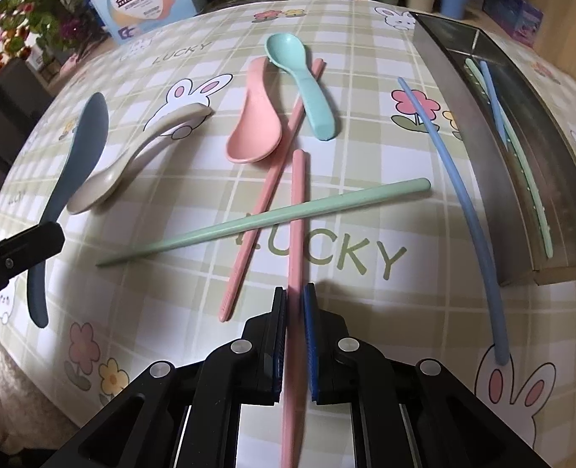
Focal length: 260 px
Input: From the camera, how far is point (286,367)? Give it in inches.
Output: Around 4.6 in
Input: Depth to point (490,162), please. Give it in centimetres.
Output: Around 11.4 cm
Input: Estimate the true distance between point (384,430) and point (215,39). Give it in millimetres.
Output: Around 398 mm
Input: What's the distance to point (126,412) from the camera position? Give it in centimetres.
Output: Around 4.7 cm
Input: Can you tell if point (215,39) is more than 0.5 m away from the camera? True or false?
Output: False
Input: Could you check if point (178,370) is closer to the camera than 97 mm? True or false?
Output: True
